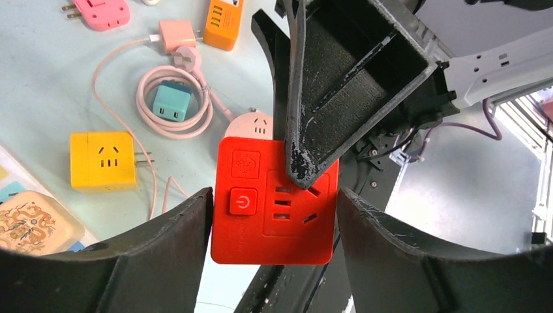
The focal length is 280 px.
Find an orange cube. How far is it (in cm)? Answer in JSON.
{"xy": [224, 23], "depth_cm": 42.1}
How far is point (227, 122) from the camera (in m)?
0.420
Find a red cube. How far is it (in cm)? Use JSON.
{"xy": [261, 241], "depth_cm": 13.0}
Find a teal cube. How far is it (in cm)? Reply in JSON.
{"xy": [171, 104], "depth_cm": 36.0}
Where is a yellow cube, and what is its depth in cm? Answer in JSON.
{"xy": [103, 161], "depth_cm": 29.3}
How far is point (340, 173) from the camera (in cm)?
47.1
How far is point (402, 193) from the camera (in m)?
0.514
